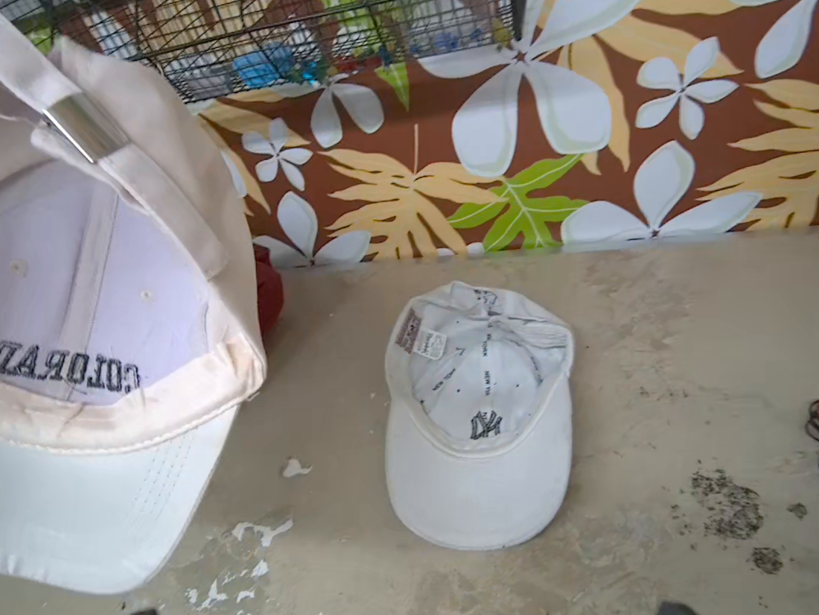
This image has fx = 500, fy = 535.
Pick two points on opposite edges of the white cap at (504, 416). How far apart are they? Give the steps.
True size ≈ 16.8 cm
Edge pixels: (390, 414), (570, 418)
Size in pixels = √((570 − 390)² + (418 − 414)²) = 180 px
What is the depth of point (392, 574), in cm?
41.7
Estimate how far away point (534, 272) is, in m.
0.64
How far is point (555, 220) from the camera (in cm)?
67.8
